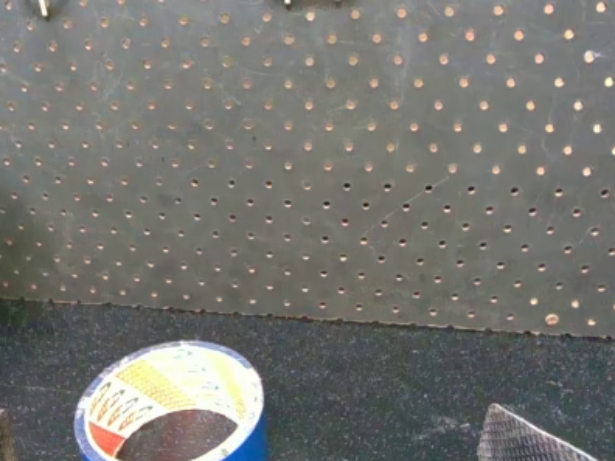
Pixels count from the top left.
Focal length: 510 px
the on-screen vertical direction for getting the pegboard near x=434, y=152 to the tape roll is down
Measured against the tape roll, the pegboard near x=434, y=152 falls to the right in the image.
